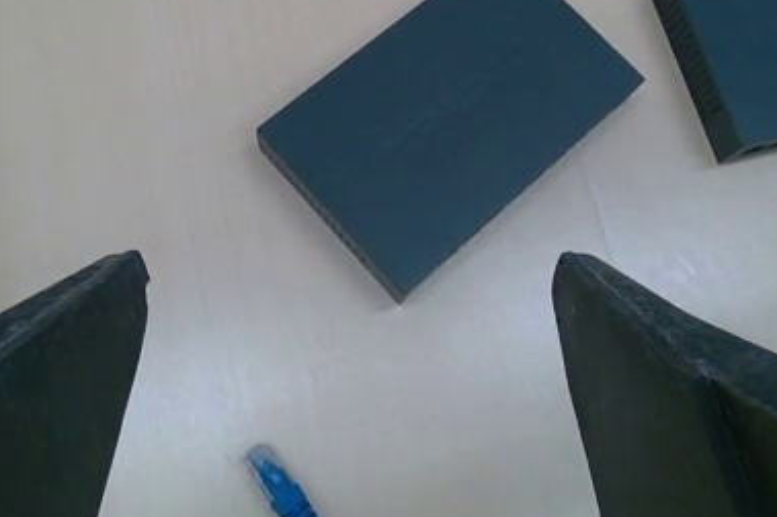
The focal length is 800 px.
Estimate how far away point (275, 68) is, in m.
0.394
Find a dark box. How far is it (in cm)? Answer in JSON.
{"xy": [427, 132], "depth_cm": 36.5}
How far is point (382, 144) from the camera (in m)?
0.362
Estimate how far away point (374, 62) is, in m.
0.375
